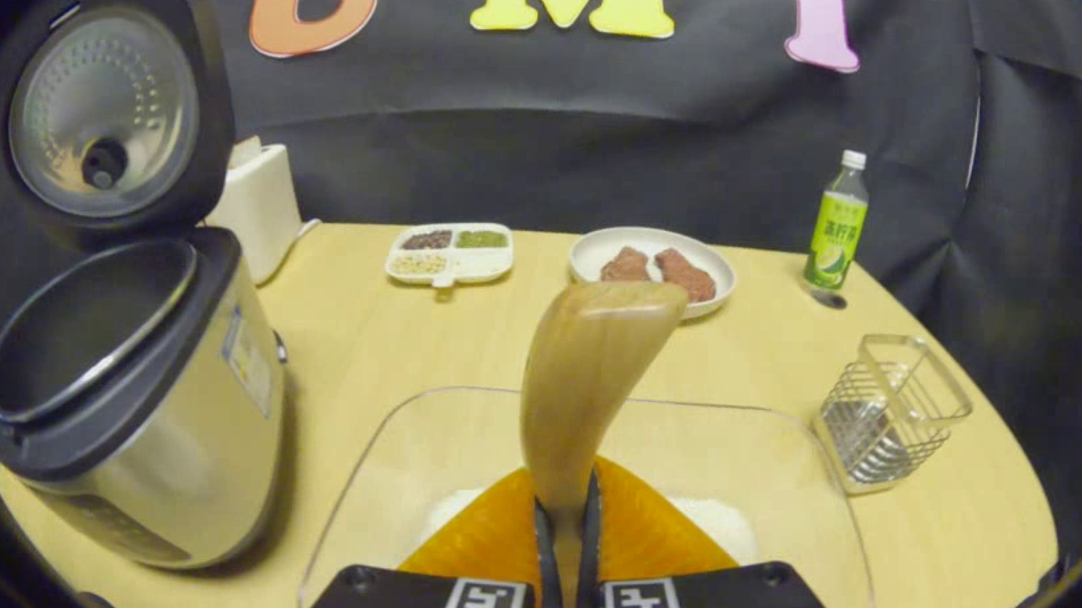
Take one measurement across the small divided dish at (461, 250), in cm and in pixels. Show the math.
Actual size ≈ 16.5 cm
Opposite edges: (386, 257), (513, 252)
Size in the image = √((513 - 386)² + (257 - 252)²) = 127 px
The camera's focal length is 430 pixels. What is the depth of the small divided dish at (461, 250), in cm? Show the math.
Distance = focal length · actual size / size in the image = 430 · 16.5 / 127 = 55.9 cm
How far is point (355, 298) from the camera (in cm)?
44.7
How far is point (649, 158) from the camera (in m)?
0.694
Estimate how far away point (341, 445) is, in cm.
27.4
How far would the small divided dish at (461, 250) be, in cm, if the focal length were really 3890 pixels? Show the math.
Distance = focal length · actual size / size in the image = 3890 · 16.5 / 127 = 505.4 cm
